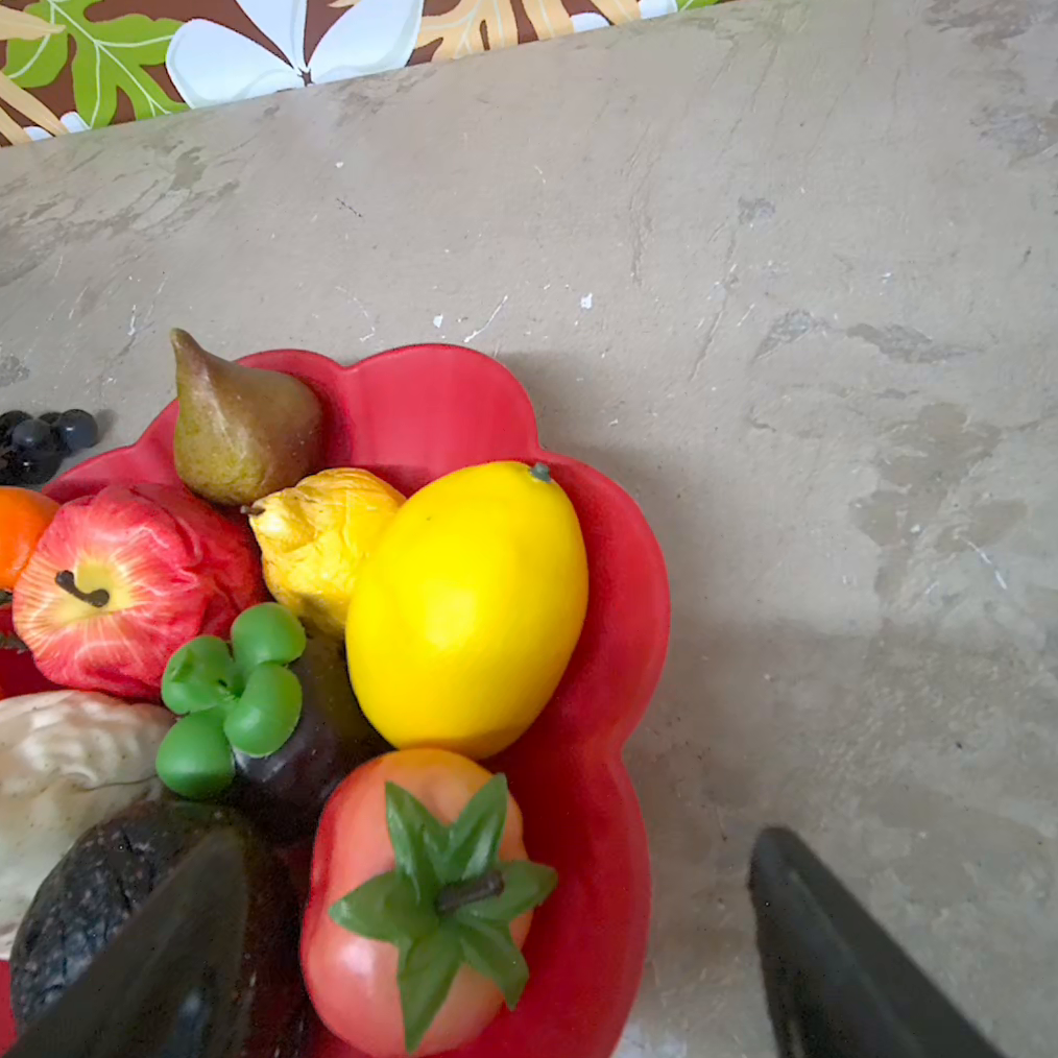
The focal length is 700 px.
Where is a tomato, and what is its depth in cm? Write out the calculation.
Position in the image: (356, 957)
Opposite edges: (311, 879), (527, 933)
Apparent size = sqrt((527 - 311)^2 + (933 - 879)^2) = 223 px
Physical size: about 4.9 cm
Depth = focal length * physical size / apparent size = 700 * 4.9 / 223 = 15.4 cm
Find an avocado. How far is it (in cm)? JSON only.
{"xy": [110, 892], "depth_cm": 14.8}
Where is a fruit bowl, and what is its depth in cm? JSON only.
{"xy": [469, 391], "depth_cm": 24.6}
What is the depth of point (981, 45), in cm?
33.7
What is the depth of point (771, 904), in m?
0.085
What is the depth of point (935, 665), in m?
0.202
